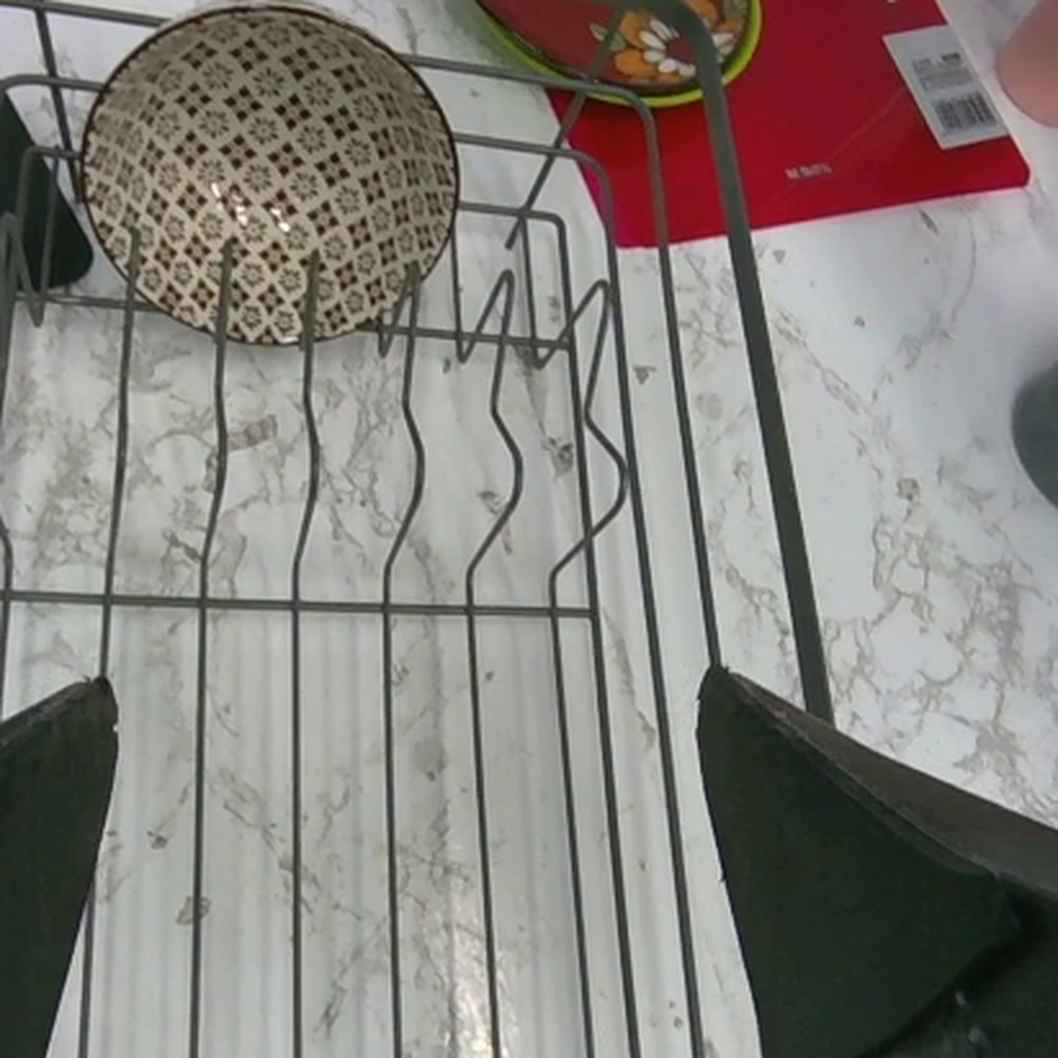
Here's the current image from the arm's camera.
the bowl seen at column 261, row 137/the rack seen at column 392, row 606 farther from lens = the rack
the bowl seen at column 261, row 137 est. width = 109 millimeters
